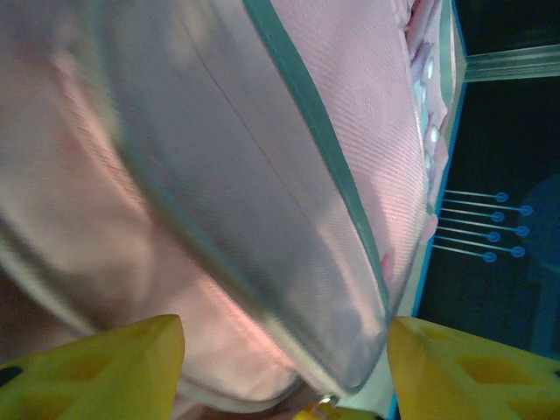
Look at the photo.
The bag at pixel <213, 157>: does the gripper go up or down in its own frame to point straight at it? up
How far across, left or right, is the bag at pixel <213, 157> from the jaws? left 2.1 cm
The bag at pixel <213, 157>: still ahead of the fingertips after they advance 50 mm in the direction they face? no
